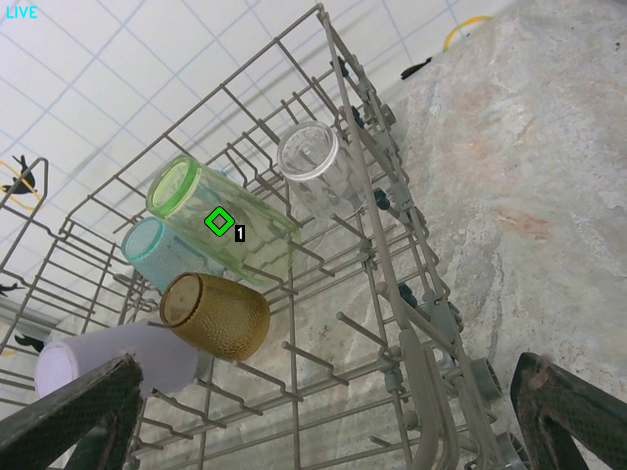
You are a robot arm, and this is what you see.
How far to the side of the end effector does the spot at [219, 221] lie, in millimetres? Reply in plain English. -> Measured left/right from the fingertips, the spot at [219, 221] sits 91 mm left.
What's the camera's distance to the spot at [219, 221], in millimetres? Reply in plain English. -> The z-distance from the camera to the spot at [219, 221] is 339 mm.
